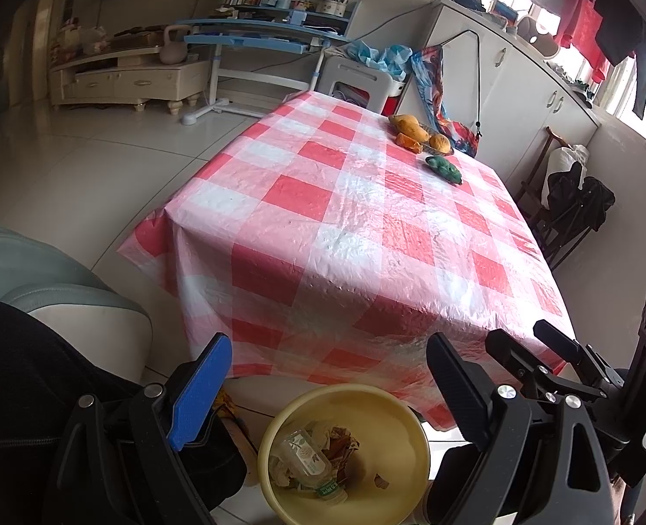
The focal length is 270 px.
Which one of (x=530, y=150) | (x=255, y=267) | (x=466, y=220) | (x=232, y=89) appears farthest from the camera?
(x=232, y=89)

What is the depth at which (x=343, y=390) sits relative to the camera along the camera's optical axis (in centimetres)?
30.8

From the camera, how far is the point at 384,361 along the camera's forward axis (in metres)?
0.276

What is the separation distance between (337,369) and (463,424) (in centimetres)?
26.4

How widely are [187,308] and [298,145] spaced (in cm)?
23.4

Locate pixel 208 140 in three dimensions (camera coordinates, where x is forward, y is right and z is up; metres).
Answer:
(1.083, -0.538, 0.570)

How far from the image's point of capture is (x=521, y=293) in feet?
0.823

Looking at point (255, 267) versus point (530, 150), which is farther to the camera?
point (530, 150)

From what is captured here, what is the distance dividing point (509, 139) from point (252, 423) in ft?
5.503

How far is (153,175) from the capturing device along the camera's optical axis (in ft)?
2.771

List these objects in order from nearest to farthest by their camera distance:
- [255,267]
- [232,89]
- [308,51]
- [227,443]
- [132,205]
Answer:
1. [255,267]
2. [227,443]
3. [132,205]
4. [308,51]
5. [232,89]

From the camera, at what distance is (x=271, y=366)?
35.0 centimetres

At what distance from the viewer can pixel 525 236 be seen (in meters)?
0.358

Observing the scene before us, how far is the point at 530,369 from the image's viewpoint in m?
0.107

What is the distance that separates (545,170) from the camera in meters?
1.089

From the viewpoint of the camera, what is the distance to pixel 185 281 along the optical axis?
22.2cm

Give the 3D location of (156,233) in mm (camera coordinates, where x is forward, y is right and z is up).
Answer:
(198, -144, 25)

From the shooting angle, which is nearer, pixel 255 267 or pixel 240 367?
pixel 255 267

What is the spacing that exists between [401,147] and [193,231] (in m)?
0.379

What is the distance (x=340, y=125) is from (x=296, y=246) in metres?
0.308

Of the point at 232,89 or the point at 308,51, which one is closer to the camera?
the point at 308,51

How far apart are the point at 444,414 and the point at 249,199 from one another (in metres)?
0.439

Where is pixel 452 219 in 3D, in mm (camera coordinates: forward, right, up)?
(309, 164, 55)
